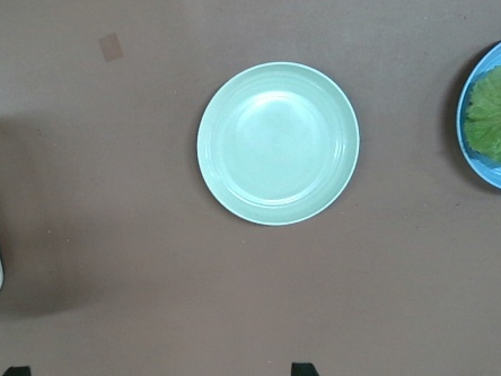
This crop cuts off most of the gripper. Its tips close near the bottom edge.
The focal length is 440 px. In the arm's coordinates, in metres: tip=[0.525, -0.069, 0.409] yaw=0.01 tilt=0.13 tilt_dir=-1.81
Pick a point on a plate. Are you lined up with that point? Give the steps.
Plate: pixel (280, 128)
Where the gripper would land: (194, 188)
Offset right in the image ≈ 0.109 m
Offset up in the image ≈ 0.075 m
Image right, in the arm's axes = (cos(yaw), sin(yaw)) = (cos(0.01), sin(0.01)) = (1.000, 0.010)
Image up, in the arm's axes = (-sin(yaw), cos(yaw)) = (-0.010, 1.000)
Move = offset right · image right + offset up · image up = 0.109 · (1.000, 0.010) + 0.075 · (-0.010, 1.000) = (0.108, 0.076) m
New position = tip + move = (0.525, -0.069) + (0.108, 0.076) = (0.633, 0.007) m
Distance to move = √(0.108² + 0.076²) = 0.132 m
Lined up (within 0.02 m)? 0.132 ≥ 0.02, so no
